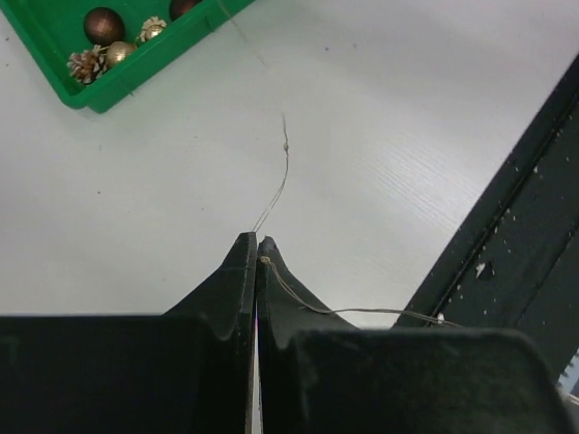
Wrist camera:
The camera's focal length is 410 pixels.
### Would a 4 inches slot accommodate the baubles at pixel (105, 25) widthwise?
Yes

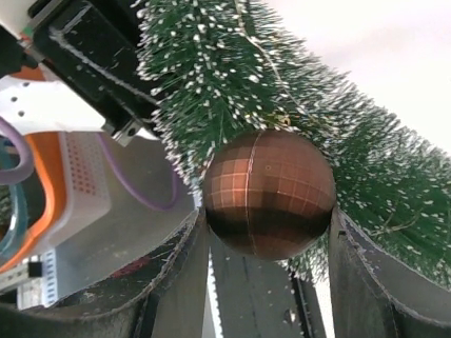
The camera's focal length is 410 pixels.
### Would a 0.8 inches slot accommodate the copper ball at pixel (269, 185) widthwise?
No

